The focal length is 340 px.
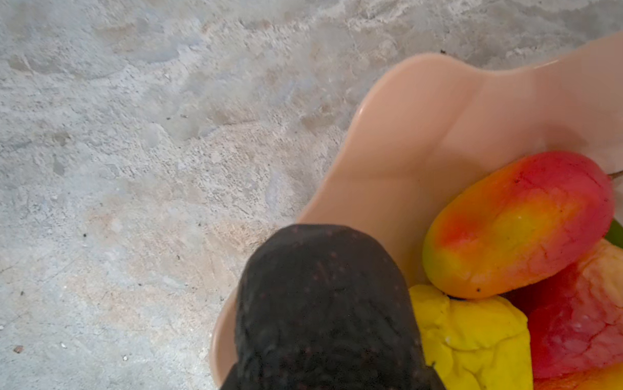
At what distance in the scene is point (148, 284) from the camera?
182mm

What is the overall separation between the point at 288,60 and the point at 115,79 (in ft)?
0.265

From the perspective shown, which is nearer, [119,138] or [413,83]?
[413,83]

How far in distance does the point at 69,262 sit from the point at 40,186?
36 mm

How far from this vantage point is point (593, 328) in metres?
0.122

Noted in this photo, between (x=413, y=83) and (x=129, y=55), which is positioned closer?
(x=413, y=83)

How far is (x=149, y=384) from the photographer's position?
0.187m

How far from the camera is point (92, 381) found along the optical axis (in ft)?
0.612

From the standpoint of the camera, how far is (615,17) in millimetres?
170

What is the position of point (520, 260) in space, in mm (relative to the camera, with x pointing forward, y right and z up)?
(121, 79, -23)

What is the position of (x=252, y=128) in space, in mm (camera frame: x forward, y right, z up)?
(176, -28, 31)

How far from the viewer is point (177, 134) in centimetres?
17.6

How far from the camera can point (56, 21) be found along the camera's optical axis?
0.565 ft

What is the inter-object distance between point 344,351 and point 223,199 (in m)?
0.121

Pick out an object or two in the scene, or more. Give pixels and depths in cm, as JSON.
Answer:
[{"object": "bowl", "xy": [435, 83], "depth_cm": 12.2}]

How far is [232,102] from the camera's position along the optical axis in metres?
0.175

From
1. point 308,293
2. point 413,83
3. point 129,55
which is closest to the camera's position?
point 308,293

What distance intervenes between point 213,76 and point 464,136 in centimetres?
12.3
